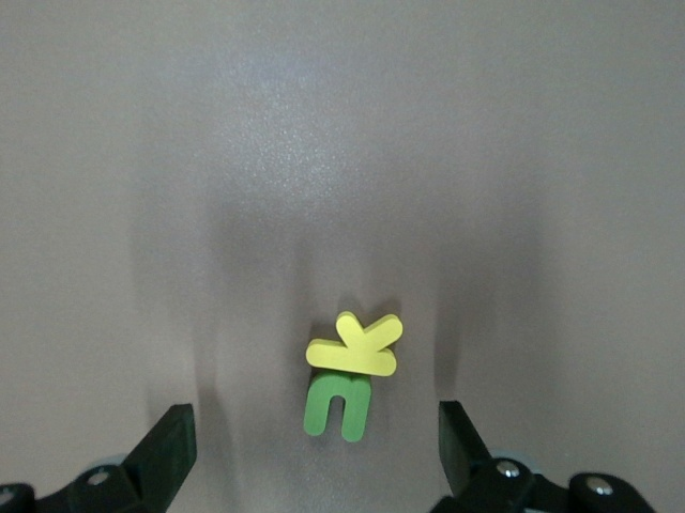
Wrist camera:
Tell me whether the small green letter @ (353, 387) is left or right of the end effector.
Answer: right
